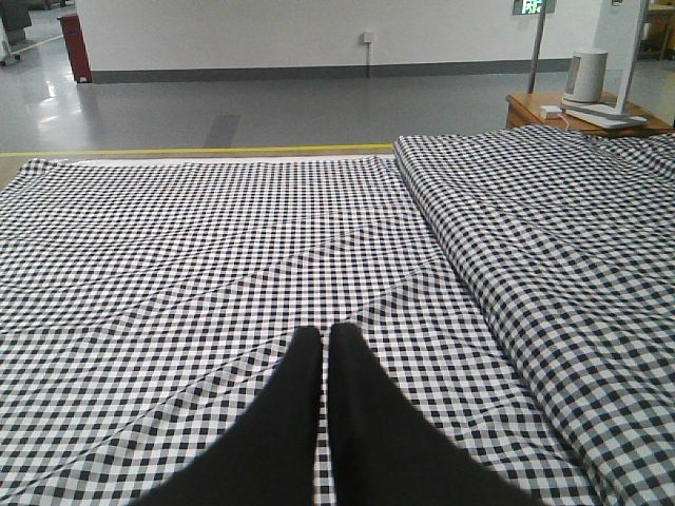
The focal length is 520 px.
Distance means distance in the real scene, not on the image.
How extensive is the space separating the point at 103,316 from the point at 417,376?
0.522 m

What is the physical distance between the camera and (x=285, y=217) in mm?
1189

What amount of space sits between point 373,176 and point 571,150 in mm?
479

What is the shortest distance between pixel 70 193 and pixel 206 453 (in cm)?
143.4

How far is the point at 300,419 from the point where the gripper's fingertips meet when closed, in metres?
0.043

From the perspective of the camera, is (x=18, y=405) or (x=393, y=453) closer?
(x=393, y=453)

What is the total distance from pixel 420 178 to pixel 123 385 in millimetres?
774

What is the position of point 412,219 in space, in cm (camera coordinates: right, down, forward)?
(19.1, -2.7, 115.5)

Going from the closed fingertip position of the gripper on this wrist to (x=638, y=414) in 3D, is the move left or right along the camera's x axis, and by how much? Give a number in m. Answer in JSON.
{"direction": "right", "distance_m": 0.331}

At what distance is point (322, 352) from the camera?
10.0 cm

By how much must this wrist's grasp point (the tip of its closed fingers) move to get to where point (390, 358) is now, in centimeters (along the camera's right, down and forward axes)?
(9.4, 15.8, 65.3)

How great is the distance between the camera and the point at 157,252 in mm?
1065

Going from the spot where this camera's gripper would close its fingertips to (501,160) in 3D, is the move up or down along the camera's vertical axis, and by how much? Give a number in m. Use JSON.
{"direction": "up", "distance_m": 0.201}

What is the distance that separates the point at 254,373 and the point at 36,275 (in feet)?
1.750

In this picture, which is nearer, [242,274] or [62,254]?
[242,274]

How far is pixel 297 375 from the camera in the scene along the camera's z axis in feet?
0.302

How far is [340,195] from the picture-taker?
1.288 meters

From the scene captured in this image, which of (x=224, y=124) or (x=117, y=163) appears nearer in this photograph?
(x=117, y=163)

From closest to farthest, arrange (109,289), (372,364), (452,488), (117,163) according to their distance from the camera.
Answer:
(452,488), (372,364), (109,289), (117,163)

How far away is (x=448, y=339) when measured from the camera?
0.804 m

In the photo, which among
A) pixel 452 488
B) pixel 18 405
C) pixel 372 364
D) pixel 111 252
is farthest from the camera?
pixel 111 252

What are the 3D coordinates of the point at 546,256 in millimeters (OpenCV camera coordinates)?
(359, 40, 857)

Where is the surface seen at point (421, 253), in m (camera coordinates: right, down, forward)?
(0.186, 0.042, 1.026)

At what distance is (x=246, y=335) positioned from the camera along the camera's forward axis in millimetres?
825

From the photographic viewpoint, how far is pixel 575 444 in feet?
1.908

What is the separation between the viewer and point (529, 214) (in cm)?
100.6

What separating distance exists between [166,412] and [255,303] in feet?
0.860
